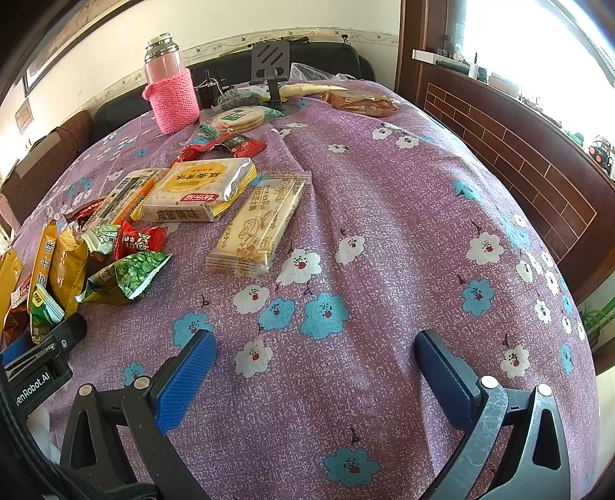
From where this photo was taken, how far away is the surface at (196, 232)? -> 15.7 centimetres.
What distance is there between the surface at (242, 253) and the surface at (515, 265)? -> 16.9 centimetres.
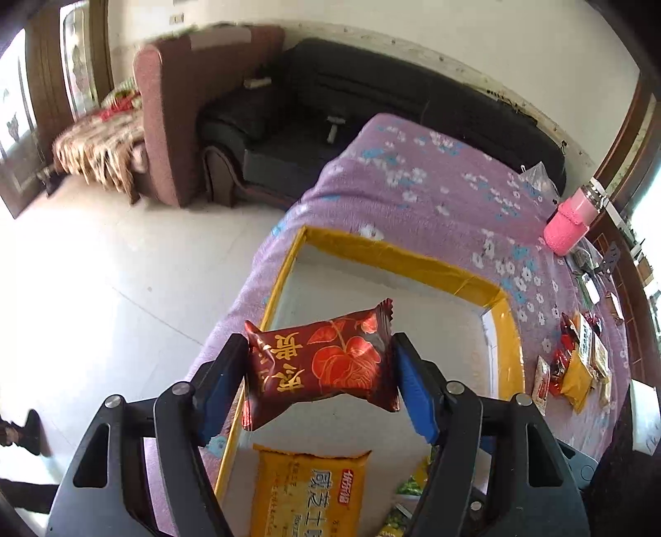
From where this photo was taken, how far away is the surface at (265, 191)? -> 113.7 centimetres.
What distance is there between the surface at (318, 63) and the surface at (133, 381)? -> 176.7 centimetres.
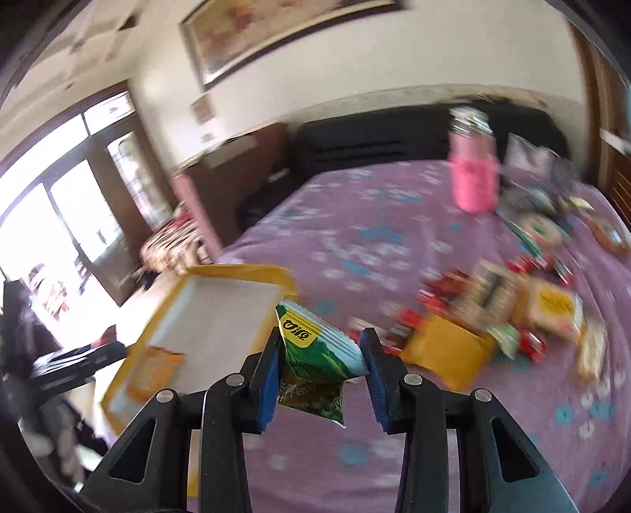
From where this photo was taken, how far away is the surface at (304, 178)? -> 164.2 centimetres.
What distance is there between the surface at (299, 129) and the surface at (304, 178)? -> 37.6 centimetres.
